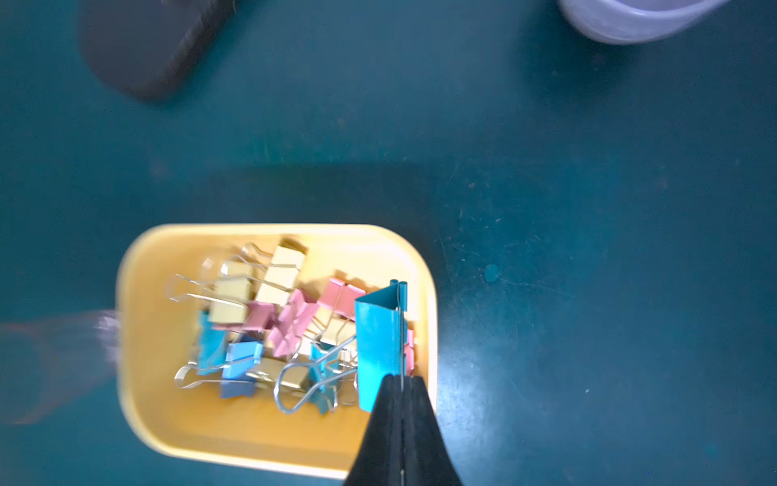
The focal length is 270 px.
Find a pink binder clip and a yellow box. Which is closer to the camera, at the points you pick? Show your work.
Pink binder clip: at (295, 318), depth ≈ 24.6 cm
Yellow box: at (190, 424), depth ≈ 22.0 cm
Comparison: 22.0 < 24.6
Closer to the camera: yellow box
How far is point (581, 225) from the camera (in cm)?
22.9
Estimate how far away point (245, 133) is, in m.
0.272
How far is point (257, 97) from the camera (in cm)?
27.0
